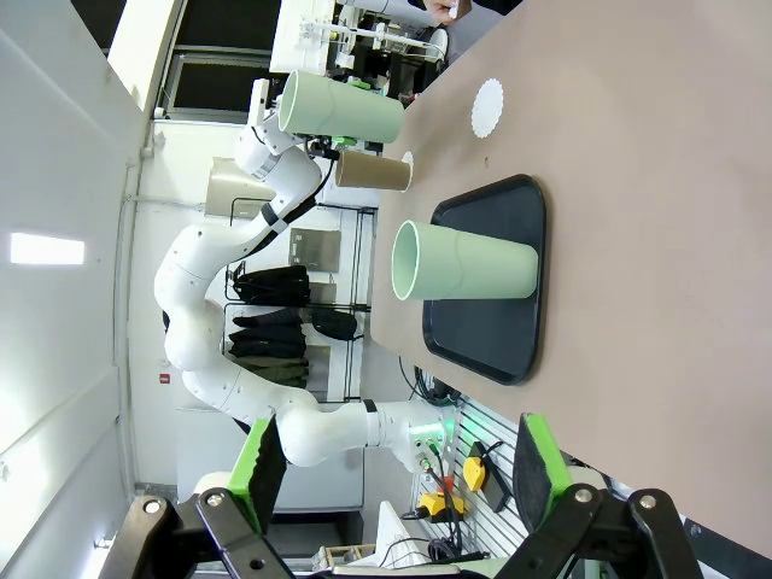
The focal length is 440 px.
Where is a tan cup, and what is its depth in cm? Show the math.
Location: (357, 169)
Opposite edges: (372, 187), (374, 156)
Size in pixels = √((374 - 372)² + (187 - 156)²) = 31 px
Real size ≈ 6.9 cm
Depth = focal length × real size / size in pixels = 440 × 6.9 / 31 = 97.9 cm
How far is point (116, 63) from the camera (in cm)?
317.1
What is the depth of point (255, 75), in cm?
409.3
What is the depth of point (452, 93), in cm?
74.4
